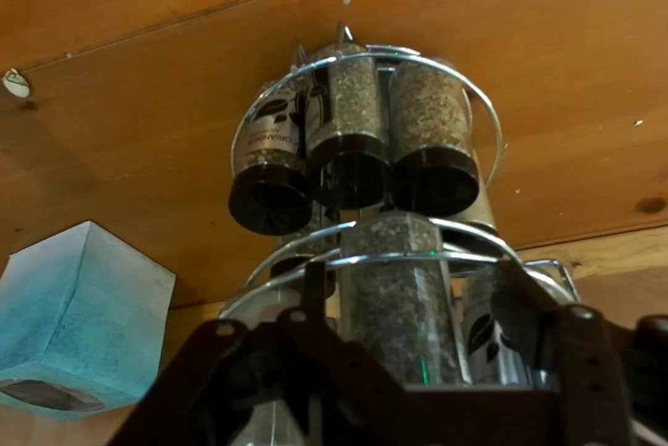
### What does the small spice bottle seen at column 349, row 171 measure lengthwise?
Roughly 8.1 cm

